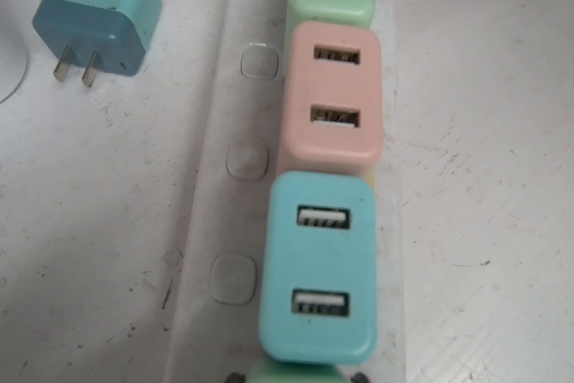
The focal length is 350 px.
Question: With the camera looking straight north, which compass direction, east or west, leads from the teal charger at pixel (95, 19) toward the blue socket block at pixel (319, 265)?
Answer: east

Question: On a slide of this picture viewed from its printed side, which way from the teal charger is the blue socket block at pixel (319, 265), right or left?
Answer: right

